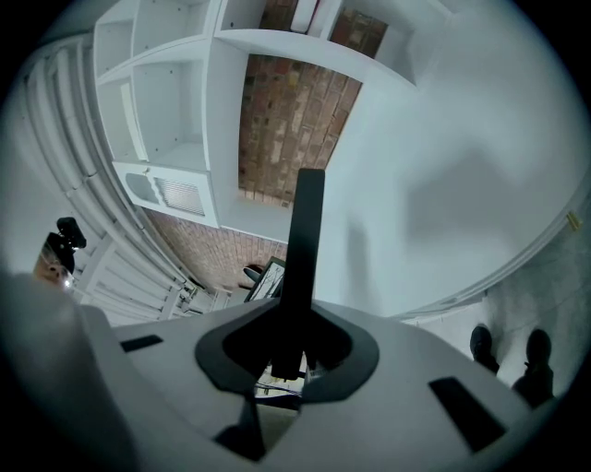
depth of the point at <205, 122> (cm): 30.1
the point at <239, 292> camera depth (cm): 249.7
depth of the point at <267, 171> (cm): 74.4
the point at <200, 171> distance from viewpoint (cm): 42.2
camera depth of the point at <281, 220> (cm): 77.4
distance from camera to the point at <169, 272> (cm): 185.6
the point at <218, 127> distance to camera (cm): 37.1
